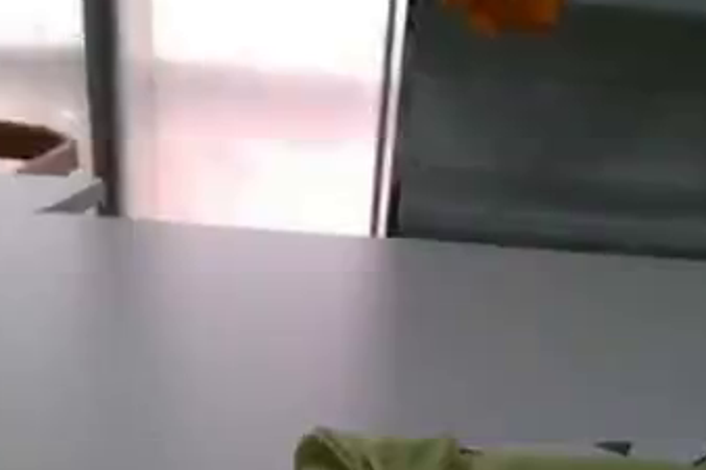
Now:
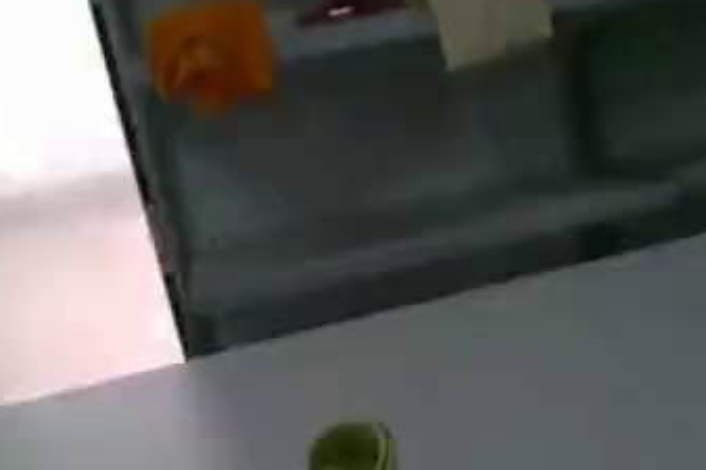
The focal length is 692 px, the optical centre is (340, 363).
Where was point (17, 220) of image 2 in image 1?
[236, 95]
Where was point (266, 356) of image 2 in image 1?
[535, 258]
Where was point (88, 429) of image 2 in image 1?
[374, 265]
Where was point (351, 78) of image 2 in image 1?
[608, 45]
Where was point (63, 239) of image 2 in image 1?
[272, 125]
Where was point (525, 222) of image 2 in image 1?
out of view
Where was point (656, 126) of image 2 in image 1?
out of view
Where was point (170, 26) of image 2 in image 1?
out of view
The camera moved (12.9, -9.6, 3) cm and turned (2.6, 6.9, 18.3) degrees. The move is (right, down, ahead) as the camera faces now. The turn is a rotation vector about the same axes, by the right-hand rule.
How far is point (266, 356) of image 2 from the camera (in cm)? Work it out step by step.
Same point in image 1: (535, 258)
Lens distortion: small
With the camera's turn undone = (535, 258) rotated by (-2.6, -6.9, -18.3) degrees = (412, 250)
Parallax in x = 412 − 266 = 146 px
Pixels from centre = 412 − 340 = 72 px
Depth = (focal length × move right − pixels from centre × move ahead) / parallax = (692 × 12.9 − 72 × 3) / 146 = (8926.8 − 216) / 146 = 8710.8 / 146 = 59.7 cm
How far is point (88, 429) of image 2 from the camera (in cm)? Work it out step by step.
Same point in image 1: (374, 265)
Lens distortion: small
With the camera's turn undone = (374, 265) rotated by (-2.6, -6.9, -18.3) degrees = (264, 304)
Parallax in x = 264 − 88 = 176 px
Pixels from centre = 264 − 340 = -76 px
Depth = (focal length × move right − pixels from centre × move ahead) / parallax = (692 × 12.9 − (-76) × 3) / 176 = (8926.8 − (-228)) / 176 = 9154.8 / 176 = 52.0 cm
